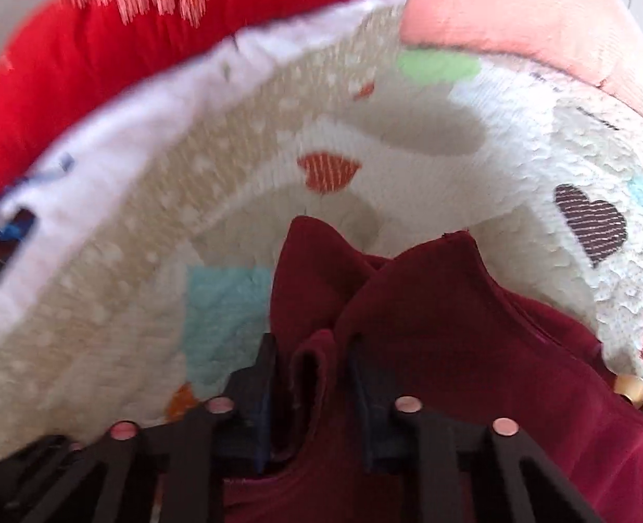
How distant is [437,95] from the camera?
0.790 ft

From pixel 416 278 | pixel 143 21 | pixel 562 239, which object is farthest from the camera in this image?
pixel 143 21

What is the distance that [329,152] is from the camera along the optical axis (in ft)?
0.728

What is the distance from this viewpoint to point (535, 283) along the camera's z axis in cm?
16.7

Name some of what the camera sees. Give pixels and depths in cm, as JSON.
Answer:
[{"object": "quilt", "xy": [486, 185], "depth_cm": 20.3}, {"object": "garment", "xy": [433, 361], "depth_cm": 13.5}, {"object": "bolster", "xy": [148, 22], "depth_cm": 24.5}]

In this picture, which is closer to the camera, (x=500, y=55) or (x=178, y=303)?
(x=178, y=303)

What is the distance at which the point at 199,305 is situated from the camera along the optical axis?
179mm

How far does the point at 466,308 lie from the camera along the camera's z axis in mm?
138

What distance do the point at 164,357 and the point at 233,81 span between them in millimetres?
280

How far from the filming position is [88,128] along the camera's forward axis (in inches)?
11.82

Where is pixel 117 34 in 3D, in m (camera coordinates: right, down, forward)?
(-0.221, -0.252, 0.234)

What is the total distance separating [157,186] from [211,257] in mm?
90

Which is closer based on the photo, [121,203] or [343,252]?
[343,252]

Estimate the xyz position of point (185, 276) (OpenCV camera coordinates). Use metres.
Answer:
(-0.086, 0.010, 0.190)

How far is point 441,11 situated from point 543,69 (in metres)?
0.138

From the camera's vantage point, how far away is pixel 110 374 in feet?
0.512

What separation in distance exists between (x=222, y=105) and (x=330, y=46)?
0.461 feet

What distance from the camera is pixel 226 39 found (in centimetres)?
32.7
